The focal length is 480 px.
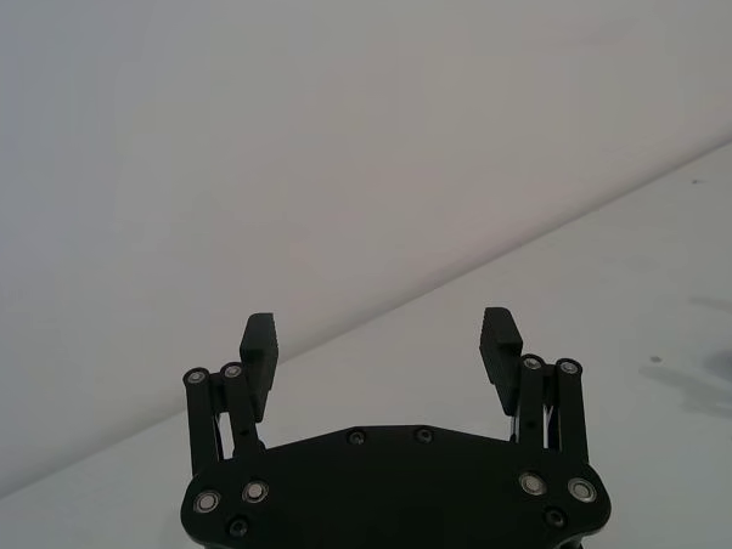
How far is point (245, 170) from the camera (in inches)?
13.97

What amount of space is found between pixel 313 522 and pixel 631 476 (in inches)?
8.31

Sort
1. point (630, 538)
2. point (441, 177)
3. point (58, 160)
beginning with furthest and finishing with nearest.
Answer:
1. point (441, 177)
2. point (58, 160)
3. point (630, 538)

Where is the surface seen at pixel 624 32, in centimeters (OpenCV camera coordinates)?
(24.9, -23.4, 45.5)

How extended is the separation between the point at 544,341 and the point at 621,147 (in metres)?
0.300

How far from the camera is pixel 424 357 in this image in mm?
381

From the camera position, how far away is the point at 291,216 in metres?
0.385

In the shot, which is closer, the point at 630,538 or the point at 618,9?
the point at 630,538

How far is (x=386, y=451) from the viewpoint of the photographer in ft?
0.375

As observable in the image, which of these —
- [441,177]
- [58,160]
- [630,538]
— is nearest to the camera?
[630,538]

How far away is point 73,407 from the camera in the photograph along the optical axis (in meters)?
0.373

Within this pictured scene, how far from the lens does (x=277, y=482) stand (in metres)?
0.109

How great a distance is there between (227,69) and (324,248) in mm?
158

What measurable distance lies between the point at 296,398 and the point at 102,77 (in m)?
0.255

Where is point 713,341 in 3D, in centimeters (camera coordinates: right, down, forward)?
(22.7, 4.4, 31.0)

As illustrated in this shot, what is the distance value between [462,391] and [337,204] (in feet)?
0.583

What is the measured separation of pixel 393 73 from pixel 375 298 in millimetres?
201

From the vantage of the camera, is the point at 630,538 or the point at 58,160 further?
the point at 58,160

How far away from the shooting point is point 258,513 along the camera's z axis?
103mm

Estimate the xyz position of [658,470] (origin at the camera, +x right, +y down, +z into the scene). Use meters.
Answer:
(0.150, 0.101, 0.244)

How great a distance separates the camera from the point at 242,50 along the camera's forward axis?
31.8 centimetres

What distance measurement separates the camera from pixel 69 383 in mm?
365
